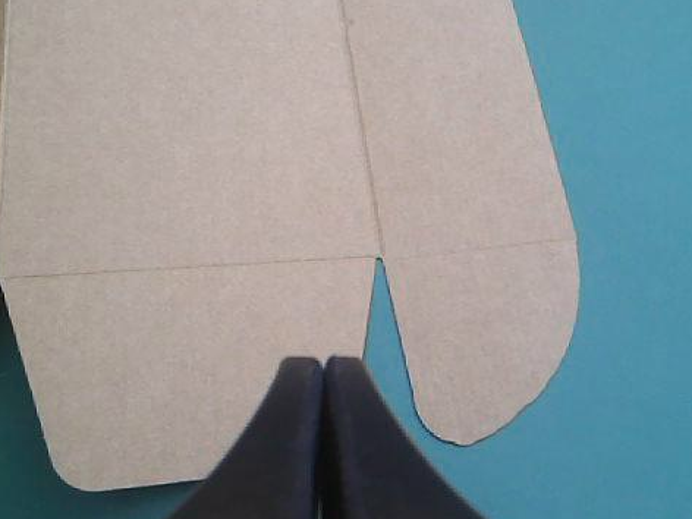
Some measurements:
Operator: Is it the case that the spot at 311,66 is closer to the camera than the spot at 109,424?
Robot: no
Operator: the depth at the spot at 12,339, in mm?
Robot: It's roughly 337 mm from the lens.
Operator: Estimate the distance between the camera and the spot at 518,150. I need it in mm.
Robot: Close to 386 mm.
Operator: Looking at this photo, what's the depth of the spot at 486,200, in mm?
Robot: That's 376 mm.
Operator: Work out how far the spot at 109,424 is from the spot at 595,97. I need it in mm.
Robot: Roughly 300 mm.
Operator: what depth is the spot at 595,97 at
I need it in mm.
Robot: Maybe 401 mm.
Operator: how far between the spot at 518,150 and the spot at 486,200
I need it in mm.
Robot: Straight line: 35 mm.
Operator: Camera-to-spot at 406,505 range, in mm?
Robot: It's about 79 mm away.
